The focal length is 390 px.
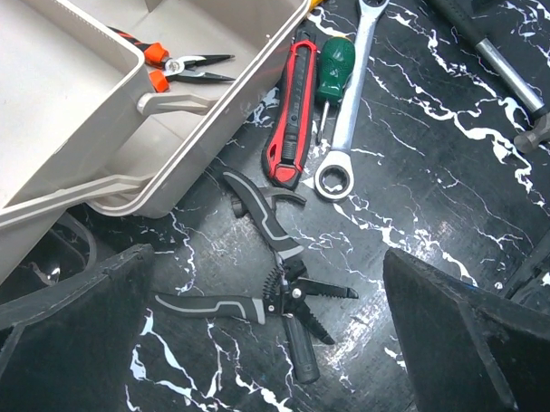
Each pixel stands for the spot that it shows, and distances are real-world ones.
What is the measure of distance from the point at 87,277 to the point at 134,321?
0.101 ft

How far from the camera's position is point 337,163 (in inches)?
13.96

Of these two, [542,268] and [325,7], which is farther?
[325,7]

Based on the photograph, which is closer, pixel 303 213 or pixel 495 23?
pixel 303 213

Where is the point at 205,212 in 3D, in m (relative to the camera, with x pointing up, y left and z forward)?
(-0.006, 0.062, 0.351)

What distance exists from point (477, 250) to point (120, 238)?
318mm

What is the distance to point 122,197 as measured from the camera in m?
0.249

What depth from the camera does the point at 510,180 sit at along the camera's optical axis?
1.208 ft

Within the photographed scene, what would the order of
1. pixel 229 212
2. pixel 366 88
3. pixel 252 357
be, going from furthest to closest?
pixel 366 88 > pixel 229 212 > pixel 252 357

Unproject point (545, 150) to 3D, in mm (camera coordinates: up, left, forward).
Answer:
(53, -262, 376)

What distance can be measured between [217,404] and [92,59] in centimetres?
27.2

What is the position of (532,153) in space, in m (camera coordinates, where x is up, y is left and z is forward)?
(0.051, -0.248, 0.375)

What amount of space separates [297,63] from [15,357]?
1.146 feet

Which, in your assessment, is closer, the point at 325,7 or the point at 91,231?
the point at 91,231

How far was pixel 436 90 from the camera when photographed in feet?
1.265

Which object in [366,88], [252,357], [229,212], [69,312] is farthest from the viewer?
[366,88]

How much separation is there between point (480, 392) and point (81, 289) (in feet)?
0.309

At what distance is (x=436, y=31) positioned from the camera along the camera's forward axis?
400 mm

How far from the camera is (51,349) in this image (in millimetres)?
81

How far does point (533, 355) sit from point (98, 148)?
0.210 metres

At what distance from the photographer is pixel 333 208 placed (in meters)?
0.356

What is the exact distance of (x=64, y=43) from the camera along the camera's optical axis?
242 millimetres

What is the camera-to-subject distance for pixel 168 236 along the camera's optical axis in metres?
0.345
